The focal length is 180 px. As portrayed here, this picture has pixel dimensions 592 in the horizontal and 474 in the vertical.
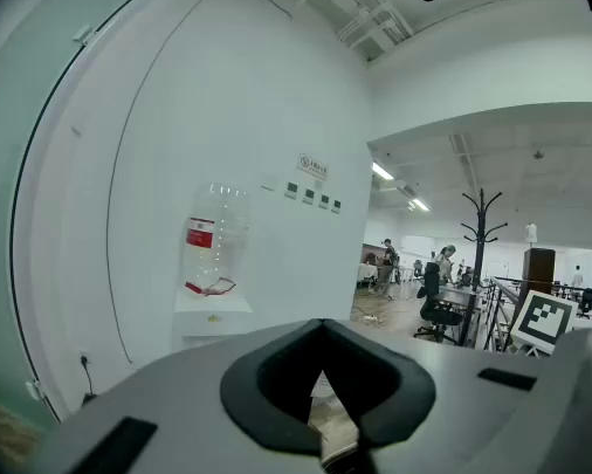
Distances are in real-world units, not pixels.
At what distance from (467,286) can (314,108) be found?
13.420ft

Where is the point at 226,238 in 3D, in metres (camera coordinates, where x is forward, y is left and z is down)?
(0.664, 0.266, 0.005)

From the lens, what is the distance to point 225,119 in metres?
0.834

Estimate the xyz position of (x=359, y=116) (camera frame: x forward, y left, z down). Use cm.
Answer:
(140.9, -57.7, -115.7)

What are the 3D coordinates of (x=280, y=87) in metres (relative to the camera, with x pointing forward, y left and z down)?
(0.977, 0.135, -0.999)

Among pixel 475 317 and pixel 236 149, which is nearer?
pixel 236 149

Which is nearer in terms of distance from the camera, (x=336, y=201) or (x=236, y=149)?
(x=236, y=149)

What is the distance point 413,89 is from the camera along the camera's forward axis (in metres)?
1.112

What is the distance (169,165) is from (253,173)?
42.9 centimetres

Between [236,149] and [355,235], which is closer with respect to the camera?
[236,149]

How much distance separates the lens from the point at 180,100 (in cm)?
69.7

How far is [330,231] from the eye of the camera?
4.196ft

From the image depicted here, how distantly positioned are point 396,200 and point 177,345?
537.9 centimetres

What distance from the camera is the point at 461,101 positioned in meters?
0.746

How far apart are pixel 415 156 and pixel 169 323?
4905 mm

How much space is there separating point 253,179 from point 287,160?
259 millimetres

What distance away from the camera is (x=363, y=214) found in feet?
4.869

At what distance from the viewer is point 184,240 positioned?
2.581 ft

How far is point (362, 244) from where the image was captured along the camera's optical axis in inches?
58.77

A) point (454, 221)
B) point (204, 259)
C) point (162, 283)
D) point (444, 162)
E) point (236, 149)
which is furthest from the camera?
point (454, 221)

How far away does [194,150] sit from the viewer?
0.778 metres

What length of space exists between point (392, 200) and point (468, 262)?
10.015ft

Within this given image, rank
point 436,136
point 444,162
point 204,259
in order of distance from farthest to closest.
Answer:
point 444,162, point 436,136, point 204,259
